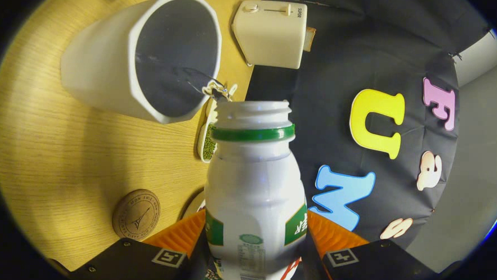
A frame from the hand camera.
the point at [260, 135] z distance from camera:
8.1 cm
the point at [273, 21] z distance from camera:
33.0 cm
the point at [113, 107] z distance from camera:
9.6 cm
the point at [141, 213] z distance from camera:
21.8 cm
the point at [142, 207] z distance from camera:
22.2 cm
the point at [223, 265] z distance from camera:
9.2 cm
